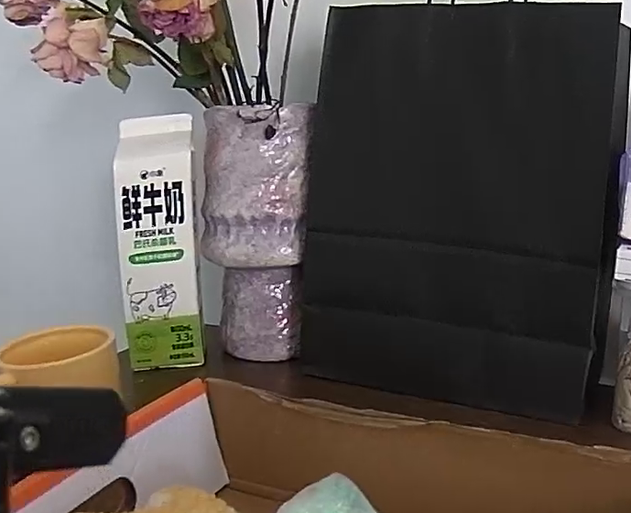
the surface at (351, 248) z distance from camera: 57.9cm
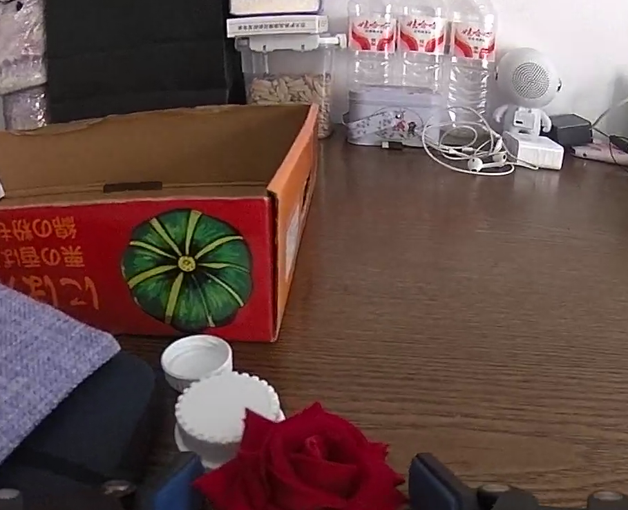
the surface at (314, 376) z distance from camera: 21.2cm
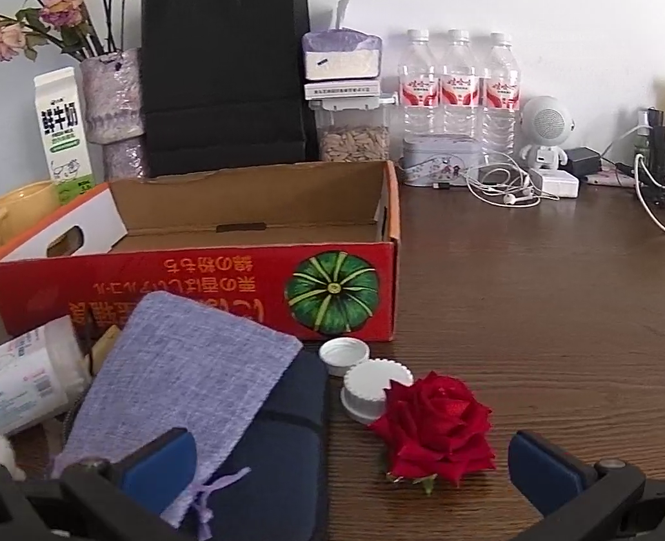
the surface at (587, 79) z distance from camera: 66.8cm
